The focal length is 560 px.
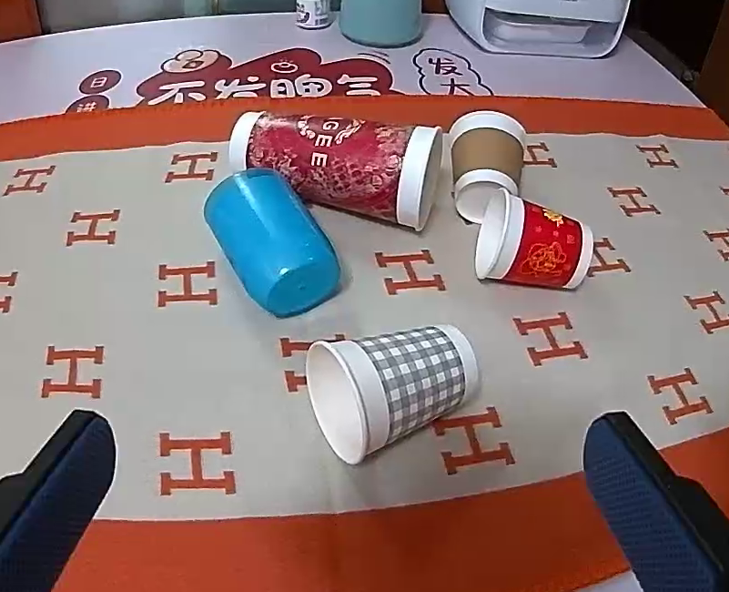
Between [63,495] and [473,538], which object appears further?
[473,538]

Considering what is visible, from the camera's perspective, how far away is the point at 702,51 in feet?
8.02

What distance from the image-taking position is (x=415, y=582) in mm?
288

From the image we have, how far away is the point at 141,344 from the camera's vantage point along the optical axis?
0.38 metres

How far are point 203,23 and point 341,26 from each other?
0.22m

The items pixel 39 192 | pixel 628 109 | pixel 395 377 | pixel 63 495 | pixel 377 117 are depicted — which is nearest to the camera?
pixel 63 495

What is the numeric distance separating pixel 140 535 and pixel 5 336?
198 millimetres

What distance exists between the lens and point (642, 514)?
0.286 feet

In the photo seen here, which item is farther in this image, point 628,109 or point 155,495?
point 628,109

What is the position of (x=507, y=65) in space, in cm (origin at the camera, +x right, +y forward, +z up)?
(20.0, 70.9, 31.5)

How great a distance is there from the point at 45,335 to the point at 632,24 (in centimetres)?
376.8

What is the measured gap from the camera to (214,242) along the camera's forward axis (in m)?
0.45

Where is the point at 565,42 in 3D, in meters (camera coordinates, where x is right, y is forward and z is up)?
(0.304, 0.734, 0.372)

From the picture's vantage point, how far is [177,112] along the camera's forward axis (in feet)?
1.88

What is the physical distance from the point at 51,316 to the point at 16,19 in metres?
0.66

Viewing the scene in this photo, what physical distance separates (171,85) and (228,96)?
0.08m

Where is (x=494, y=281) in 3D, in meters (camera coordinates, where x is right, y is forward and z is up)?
(0.105, 0.443, 0.011)

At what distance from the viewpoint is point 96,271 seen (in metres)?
0.42

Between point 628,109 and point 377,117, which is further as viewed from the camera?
point 628,109

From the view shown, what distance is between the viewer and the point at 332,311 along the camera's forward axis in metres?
0.41

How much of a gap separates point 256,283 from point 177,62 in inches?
17.73

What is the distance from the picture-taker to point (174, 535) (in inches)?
11.53

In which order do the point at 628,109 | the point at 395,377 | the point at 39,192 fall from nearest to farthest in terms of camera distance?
the point at 395,377 < the point at 39,192 < the point at 628,109
